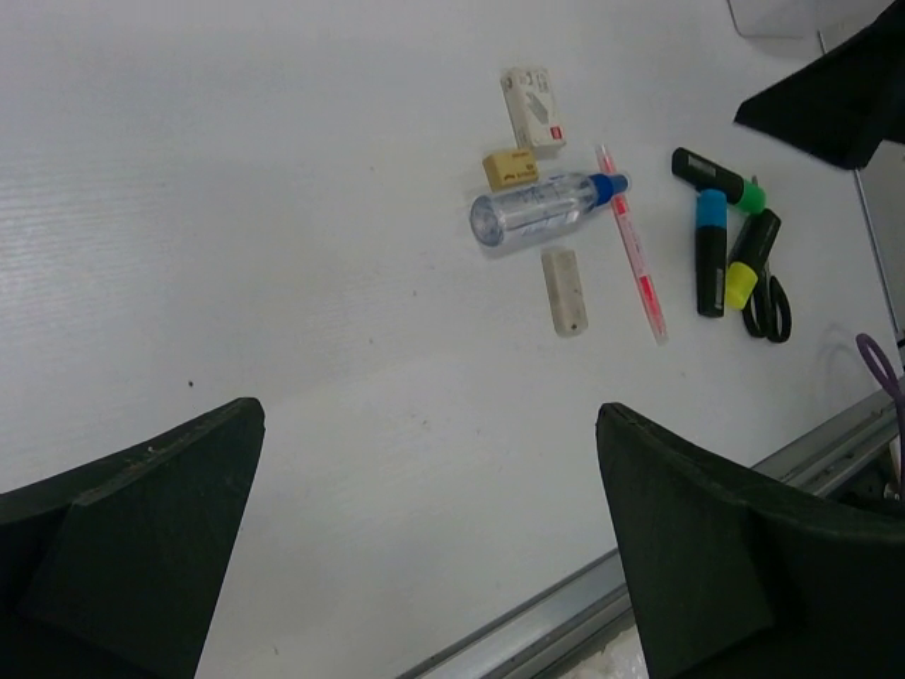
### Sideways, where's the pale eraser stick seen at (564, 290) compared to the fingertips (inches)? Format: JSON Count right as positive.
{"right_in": 3.2}

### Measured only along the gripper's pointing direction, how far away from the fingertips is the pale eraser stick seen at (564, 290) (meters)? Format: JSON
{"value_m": 0.177}

